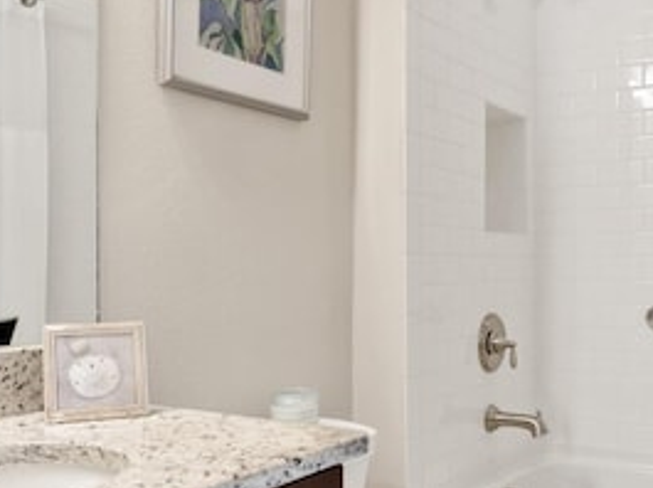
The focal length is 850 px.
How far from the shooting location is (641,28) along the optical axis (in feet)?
8.42

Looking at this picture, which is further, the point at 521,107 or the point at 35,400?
the point at 521,107

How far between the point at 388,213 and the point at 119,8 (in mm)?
795

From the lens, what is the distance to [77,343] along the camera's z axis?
4.30 feet

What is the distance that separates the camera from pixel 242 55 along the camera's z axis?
1710mm

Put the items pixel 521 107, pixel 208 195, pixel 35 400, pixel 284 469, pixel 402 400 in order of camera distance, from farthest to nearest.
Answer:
pixel 521 107
pixel 402 400
pixel 208 195
pixel 35 400
pixel 284 469

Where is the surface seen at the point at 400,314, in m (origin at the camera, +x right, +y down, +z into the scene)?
(0.18, 0.17, 2.00)

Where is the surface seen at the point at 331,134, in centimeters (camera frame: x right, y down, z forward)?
(2, -26, 201)

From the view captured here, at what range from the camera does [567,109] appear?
268 cm

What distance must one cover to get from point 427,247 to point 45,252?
3.30ft

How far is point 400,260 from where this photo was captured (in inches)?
78.6

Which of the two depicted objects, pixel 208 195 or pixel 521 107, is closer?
pixel 208 195

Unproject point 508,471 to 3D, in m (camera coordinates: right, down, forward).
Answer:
(0.53, 0.66, 2.42)

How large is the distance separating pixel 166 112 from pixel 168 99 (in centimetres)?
2

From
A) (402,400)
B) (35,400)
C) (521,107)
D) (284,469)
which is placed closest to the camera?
(284,469)

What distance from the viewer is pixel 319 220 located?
1.97 metres

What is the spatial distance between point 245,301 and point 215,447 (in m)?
0.72

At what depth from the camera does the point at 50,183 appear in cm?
137

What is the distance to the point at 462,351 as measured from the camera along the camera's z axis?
87.9 inches

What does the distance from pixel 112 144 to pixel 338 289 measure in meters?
0.73

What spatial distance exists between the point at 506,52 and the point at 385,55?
0.67 m

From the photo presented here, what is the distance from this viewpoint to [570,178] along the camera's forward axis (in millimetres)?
2671

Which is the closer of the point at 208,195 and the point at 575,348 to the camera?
the point at 208,195
